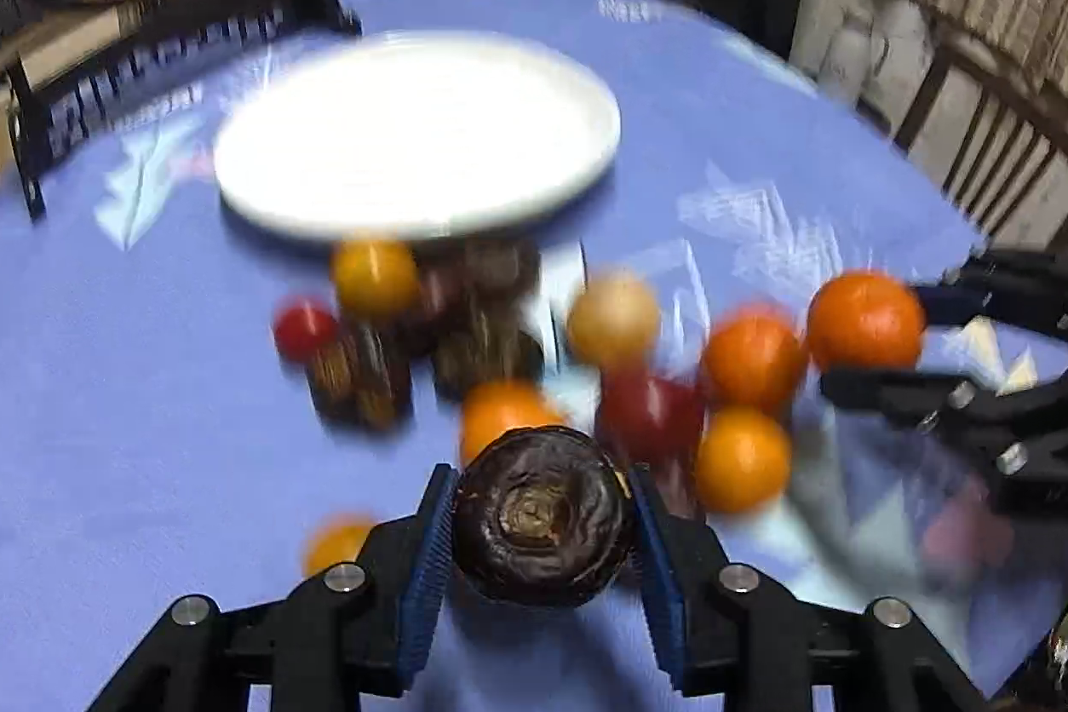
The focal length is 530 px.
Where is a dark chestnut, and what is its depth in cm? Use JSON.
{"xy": [544, 507], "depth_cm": 10.3}
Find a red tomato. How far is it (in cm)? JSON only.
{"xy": [302, 326], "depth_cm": 19.8}
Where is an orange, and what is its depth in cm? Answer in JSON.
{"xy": [866, 318], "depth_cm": 14.4}
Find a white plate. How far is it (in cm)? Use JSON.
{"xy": [402, 134], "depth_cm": 32.1}
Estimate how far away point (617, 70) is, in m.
0.419
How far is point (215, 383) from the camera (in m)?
0.202
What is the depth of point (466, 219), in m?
0.225
